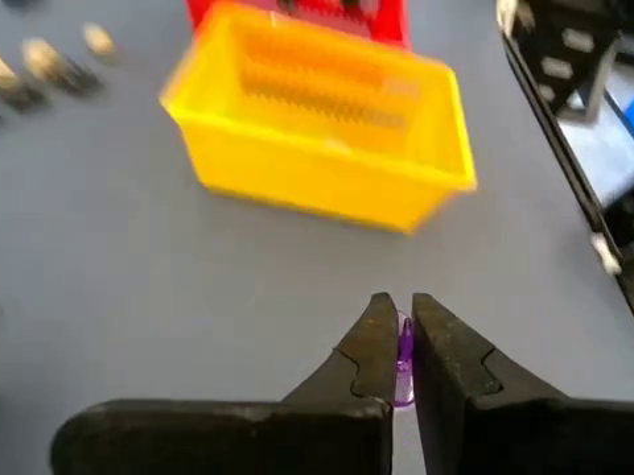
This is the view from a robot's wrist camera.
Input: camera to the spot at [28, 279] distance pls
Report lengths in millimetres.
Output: 194 mm
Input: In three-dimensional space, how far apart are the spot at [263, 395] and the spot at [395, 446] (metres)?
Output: 0.060 m
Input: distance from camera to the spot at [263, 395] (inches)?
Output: 7.2 in
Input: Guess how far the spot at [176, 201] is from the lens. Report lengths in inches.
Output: 9.3 in
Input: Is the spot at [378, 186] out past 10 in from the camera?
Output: No
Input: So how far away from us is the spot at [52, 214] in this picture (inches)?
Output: 8.5 in
